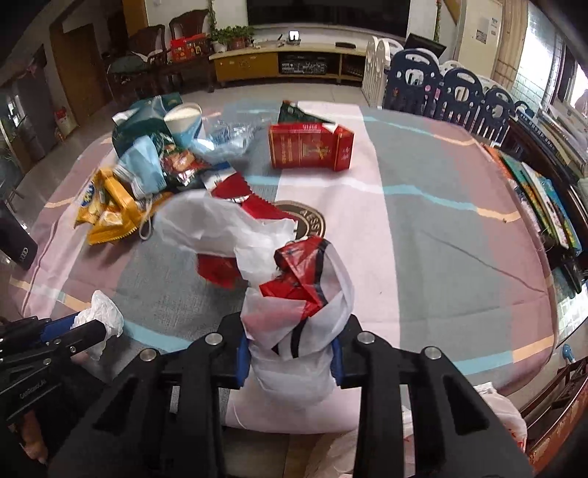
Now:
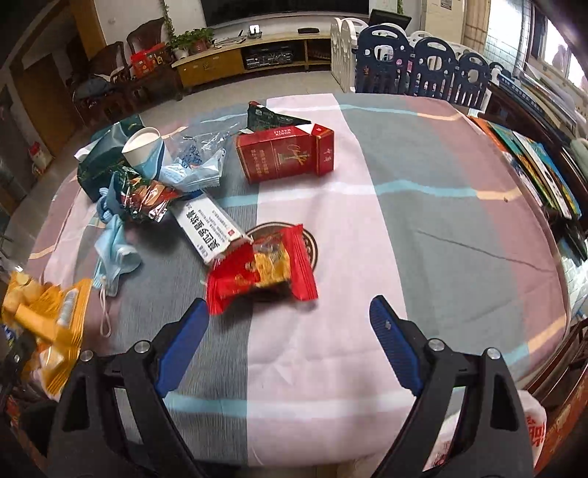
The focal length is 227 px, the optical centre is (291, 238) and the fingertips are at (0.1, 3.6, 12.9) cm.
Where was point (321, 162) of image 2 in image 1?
[339, 159]
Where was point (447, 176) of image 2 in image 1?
[452, 190]
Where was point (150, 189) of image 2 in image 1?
[181, 157]
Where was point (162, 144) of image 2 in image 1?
[200, 121]
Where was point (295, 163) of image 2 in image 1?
[316, 156]
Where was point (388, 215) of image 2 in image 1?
[391, 212]
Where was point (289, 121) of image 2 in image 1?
[316, 121]
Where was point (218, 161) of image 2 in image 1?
[244, 140]
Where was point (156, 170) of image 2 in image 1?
[191, 141]
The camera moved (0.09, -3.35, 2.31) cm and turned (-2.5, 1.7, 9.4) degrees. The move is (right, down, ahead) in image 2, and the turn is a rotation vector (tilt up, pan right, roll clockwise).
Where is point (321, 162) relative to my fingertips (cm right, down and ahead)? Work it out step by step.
Match in image 1: (339, 159)
Lens distortion: too large to triangulate
Depth ≈ 23.5 cm
Right of the camera ≈ 3.3 cm
Down from the camera ≈ -8.2 cm
From the fingertips = (right, down, depth) − fingertips = (3.3, -8.2, 23.5) − (0.1, 3.6, 12.9) = (3.2, -11.8, 10.6) cm
Would the fingertips close on that exact spot? no
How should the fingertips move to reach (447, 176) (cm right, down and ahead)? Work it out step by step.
Match in image 1: (452, 190)
Lens distortion: too large to triangulate
Depth ≈ 23.7 cm
Right of the camera ≈ 20.5 cm
Down from the camera ≈ -8.1 cm
From the fingertips = (right, down, depth) − fingertips = (20.5, -8.1, 23.7) − (0.1, 3.6, 12.9) = (20.4, -11.7, 10.8) cm
Would the fingertips close on that exact spot? no
